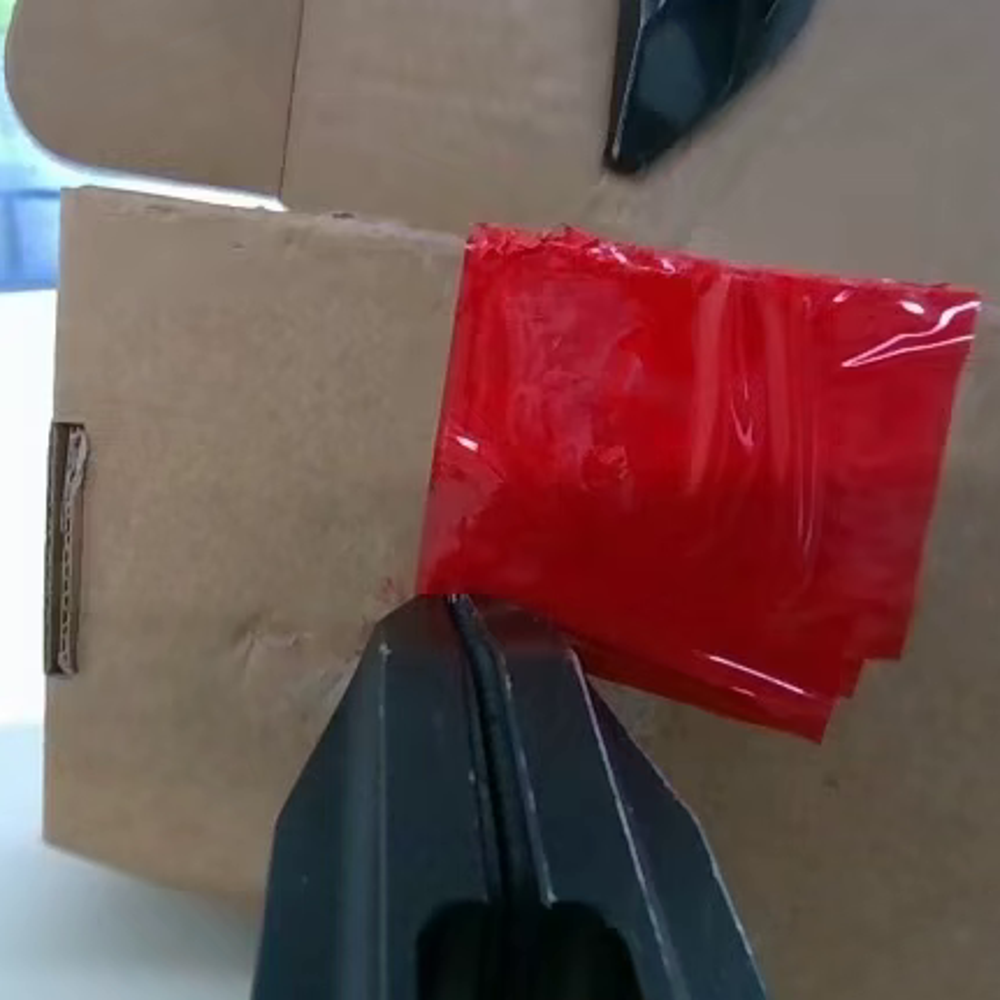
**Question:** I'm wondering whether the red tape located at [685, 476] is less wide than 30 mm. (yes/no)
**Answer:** No

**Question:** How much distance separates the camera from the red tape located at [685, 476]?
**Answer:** About 0.090 m.

